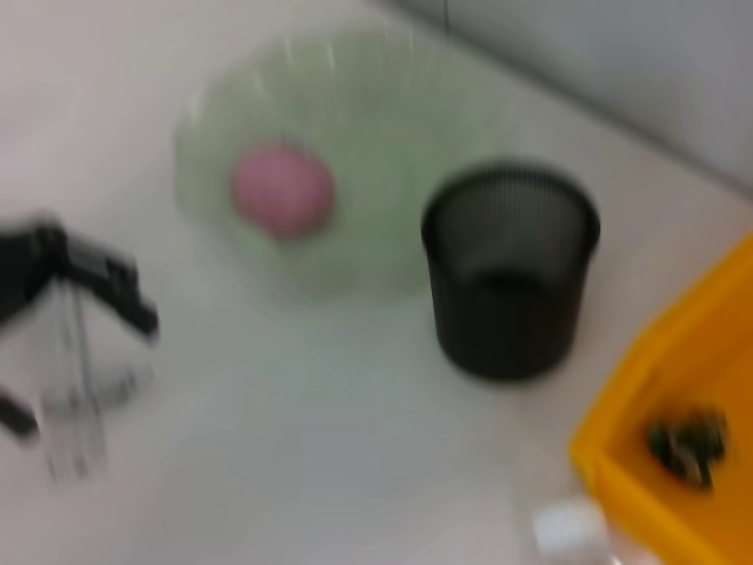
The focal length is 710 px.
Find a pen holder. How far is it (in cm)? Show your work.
Pixel: (508, 272)
Opposite edges: (473, 374), (526, 164)
Span in pixels = √((526 − 473)² + (374 − 164)²) = 217 px
Actual span ≈ 11.6 cm
Depth = focal length × actual span / span in pixels = 710 × 11.6 / 217 = 38.0 cm
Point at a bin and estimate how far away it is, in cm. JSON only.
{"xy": [659, 470], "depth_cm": 35.1}
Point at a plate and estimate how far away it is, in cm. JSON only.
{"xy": [352, 154], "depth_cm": 51.8}
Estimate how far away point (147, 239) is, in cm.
49.7
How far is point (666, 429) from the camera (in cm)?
34.4
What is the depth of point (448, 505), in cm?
36.2
